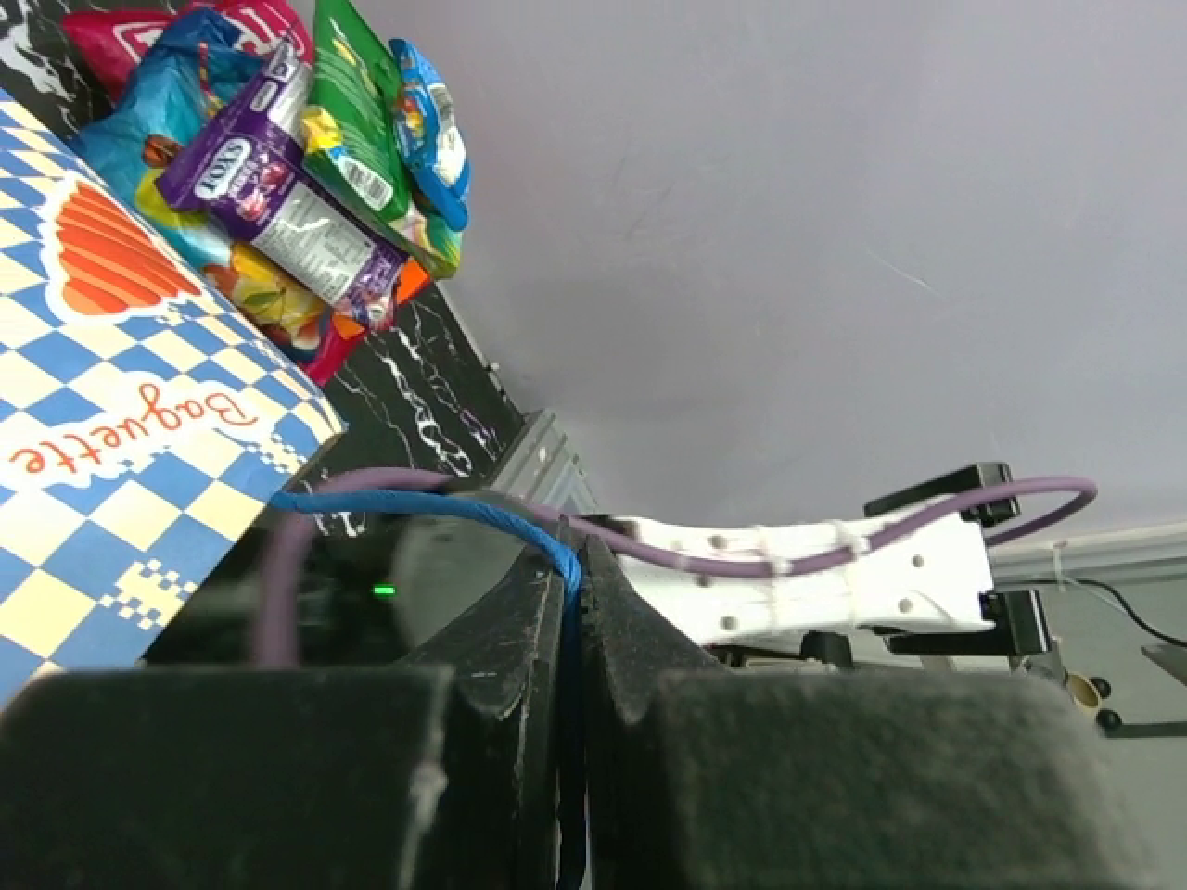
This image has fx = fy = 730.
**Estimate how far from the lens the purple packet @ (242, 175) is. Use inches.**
Around 16.1 inches.

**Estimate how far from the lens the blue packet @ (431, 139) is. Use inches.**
Around 17.8 inches.

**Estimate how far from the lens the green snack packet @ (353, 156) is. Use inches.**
Around 16.3 inches.

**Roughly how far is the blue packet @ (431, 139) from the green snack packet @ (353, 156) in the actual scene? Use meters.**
I'd say 0.059 meters.

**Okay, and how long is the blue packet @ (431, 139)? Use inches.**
I'd put the blue packet @ (431, 139) at 5.0 inches.

